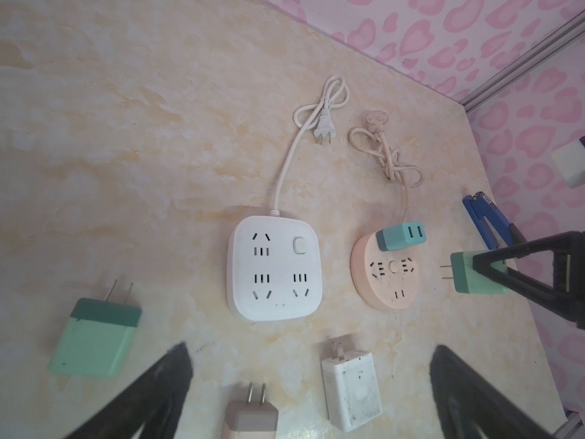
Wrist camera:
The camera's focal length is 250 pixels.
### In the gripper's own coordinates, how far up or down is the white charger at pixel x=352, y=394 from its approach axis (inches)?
down 6.7 in

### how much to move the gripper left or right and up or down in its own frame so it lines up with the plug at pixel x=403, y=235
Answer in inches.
right 4.6 in / down 2.4 in

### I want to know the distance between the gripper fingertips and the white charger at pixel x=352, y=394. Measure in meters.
0.196 m

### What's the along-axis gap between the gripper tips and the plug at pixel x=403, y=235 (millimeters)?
192 mm

